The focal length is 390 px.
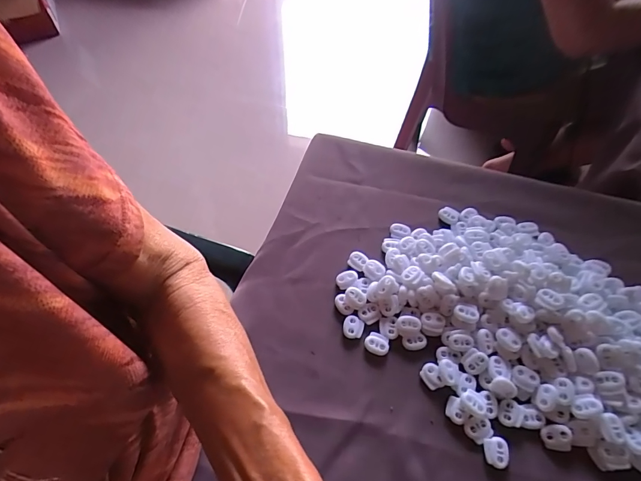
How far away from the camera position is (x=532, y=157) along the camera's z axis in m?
0.968

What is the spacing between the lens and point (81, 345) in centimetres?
18.8

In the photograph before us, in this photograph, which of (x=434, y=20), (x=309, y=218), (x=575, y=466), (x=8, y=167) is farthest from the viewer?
(x=434, y=20)

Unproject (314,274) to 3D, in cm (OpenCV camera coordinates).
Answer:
(-0.8, 3.6, 41.6)

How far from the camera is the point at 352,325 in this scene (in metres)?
0.382

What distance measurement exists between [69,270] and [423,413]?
297 millimetres

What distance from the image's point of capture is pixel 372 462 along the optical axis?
0.328m

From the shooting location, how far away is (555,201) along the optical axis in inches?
18.18

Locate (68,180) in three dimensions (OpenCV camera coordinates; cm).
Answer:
(-11.9, -2.8, 17.7)

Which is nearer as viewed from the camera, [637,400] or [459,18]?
[637,400]

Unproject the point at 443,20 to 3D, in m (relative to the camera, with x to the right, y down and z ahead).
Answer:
(0.232, -0.422, 0.775)

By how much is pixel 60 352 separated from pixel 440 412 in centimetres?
29.6

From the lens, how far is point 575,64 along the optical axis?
675 millimetres

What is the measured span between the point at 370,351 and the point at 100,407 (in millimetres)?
232

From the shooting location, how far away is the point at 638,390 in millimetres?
340

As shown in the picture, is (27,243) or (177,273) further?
(177,273)

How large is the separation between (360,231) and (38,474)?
1.120ft

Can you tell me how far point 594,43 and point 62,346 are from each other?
0.776 metres

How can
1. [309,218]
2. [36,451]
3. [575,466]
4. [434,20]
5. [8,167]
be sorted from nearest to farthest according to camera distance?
[8,167] → [36,451] → [575,466] → [309,218] → [434,20]

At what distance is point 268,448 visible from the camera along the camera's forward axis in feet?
0.645

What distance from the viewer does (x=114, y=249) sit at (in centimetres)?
21.1

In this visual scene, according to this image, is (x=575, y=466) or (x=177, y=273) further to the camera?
(x=575, y=466)

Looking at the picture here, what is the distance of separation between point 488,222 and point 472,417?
0.201m
